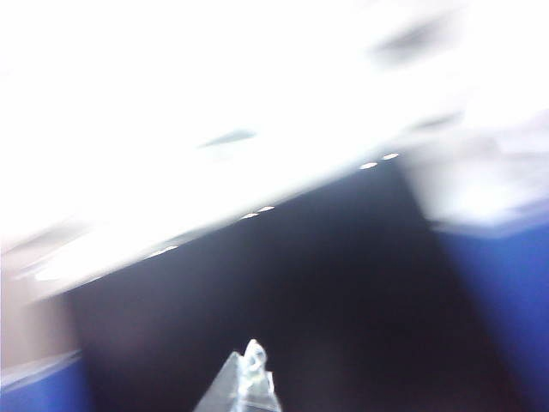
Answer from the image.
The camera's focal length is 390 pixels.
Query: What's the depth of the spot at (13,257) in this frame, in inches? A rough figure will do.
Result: 32 inches.
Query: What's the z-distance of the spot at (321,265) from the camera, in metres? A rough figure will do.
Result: 0.49 metres.
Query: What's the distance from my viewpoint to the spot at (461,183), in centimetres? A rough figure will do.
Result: 61 centimetres.
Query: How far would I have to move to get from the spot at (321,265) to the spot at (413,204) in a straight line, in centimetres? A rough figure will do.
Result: 13 centimetres.
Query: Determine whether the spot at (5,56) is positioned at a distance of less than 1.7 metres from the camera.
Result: Yep.
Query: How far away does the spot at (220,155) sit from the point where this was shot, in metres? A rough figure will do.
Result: 0.72 metres.
